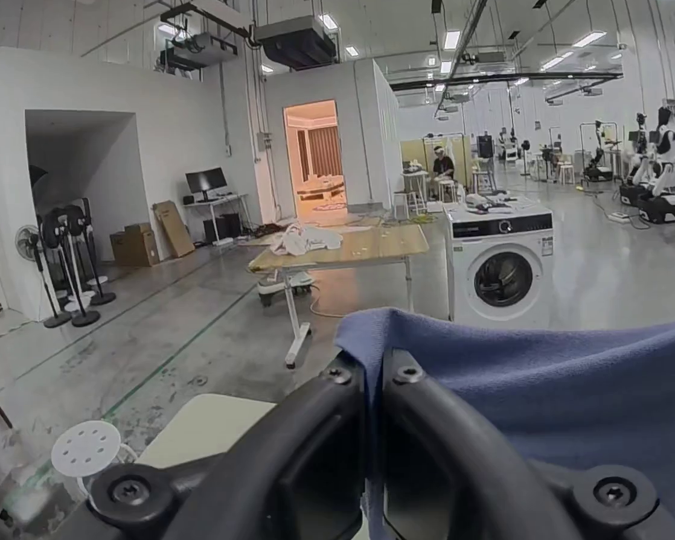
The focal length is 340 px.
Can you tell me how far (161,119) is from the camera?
190.06 inches

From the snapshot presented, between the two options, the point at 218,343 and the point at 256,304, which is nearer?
the point at 218,343

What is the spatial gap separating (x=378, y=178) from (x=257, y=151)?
2.444 meters

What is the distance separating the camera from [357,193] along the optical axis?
6.715 metres

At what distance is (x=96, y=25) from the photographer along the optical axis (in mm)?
5164

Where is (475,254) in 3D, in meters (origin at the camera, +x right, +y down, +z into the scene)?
(0.746, -0.065, 1.762)

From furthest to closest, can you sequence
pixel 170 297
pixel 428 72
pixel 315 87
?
pixel 428 72, pixel 315 87, pixel 170 297

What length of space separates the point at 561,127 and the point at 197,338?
26.773ft

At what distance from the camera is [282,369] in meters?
2.158

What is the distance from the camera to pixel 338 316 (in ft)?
9.162

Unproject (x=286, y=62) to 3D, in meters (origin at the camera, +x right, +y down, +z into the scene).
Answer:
(-1.027, -3.751, 5.447)

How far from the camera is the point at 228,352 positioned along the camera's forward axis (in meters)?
2.413

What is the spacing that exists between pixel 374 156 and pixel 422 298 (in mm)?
4255

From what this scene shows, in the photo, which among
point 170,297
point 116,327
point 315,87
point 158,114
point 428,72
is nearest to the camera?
point 116,327

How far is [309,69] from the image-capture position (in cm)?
603.2

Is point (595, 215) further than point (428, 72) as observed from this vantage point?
No

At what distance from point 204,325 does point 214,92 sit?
5094mm

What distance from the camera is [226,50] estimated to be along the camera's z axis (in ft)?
16.466

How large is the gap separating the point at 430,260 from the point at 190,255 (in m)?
3.698

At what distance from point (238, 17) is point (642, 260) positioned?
5.850m

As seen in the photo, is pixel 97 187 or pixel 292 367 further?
pixel 97 187

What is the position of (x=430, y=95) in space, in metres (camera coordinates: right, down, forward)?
(2.186, -4.119, 7.183)

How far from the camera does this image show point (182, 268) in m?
4.638
